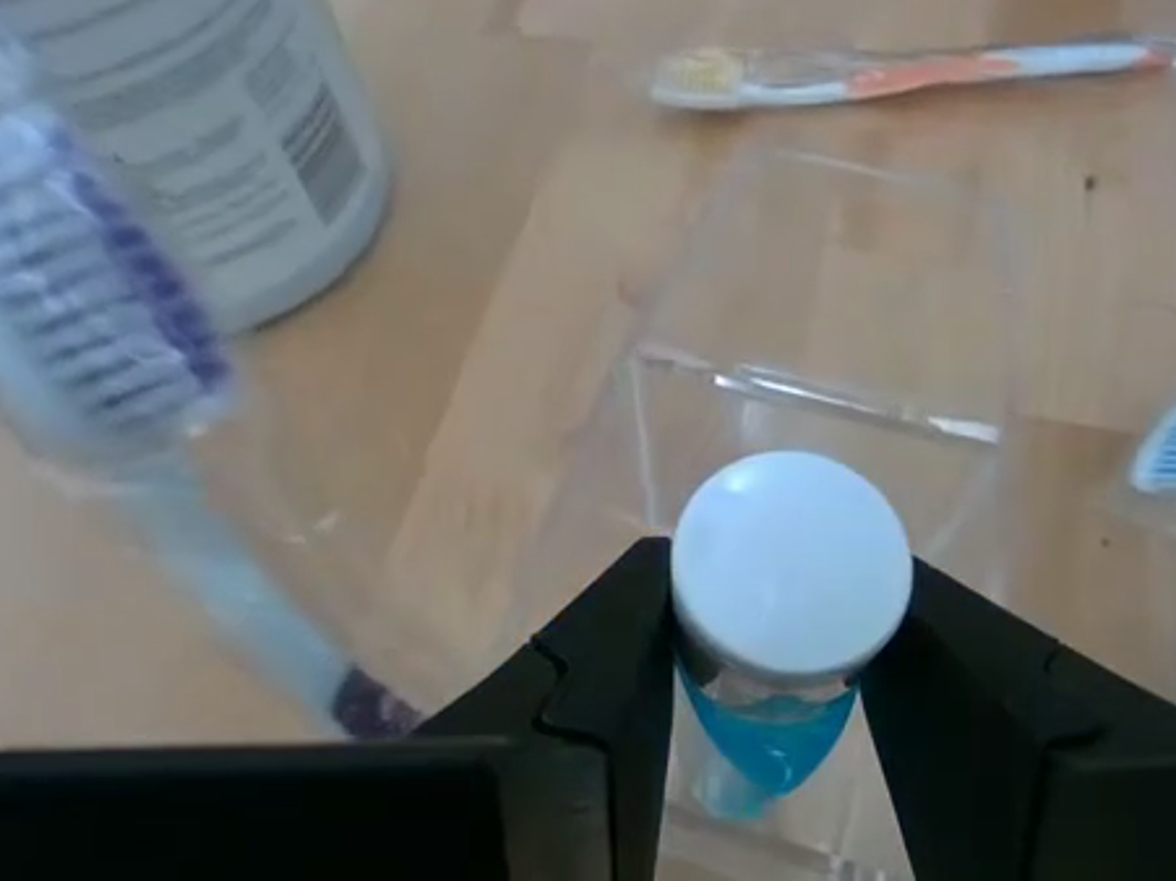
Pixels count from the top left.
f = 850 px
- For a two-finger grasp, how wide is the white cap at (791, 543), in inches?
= 0.9
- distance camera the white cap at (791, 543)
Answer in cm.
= 7.7
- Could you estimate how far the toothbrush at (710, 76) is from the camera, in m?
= 0.294
